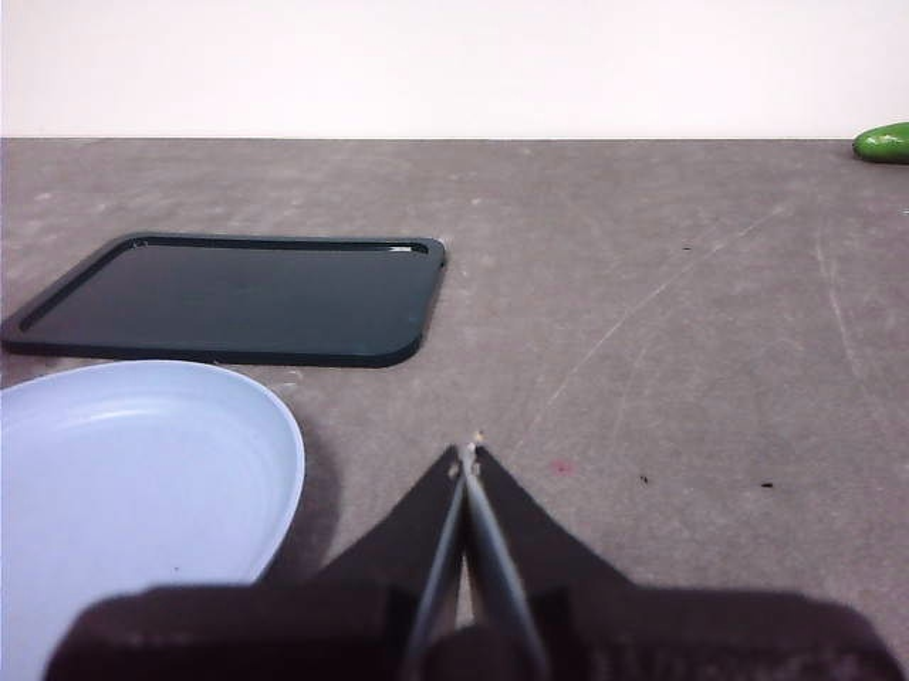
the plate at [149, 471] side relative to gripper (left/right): left
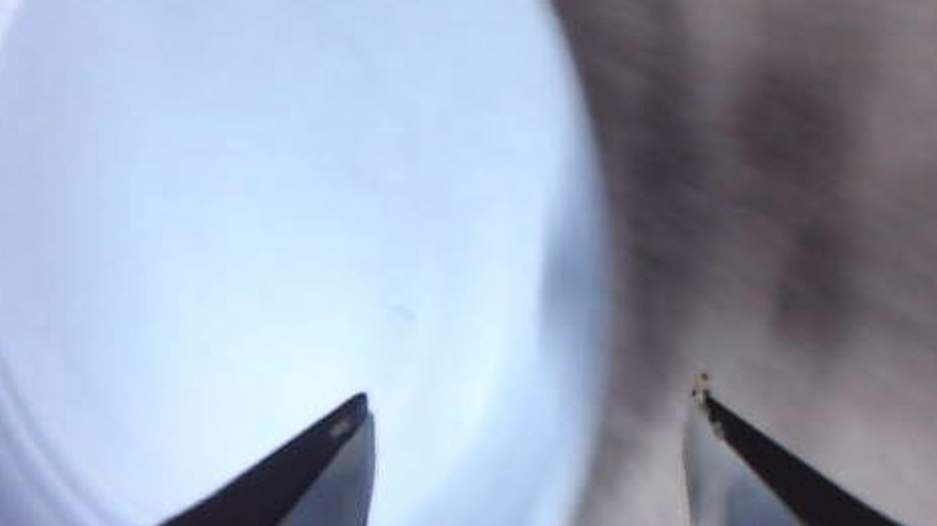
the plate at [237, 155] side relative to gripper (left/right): left
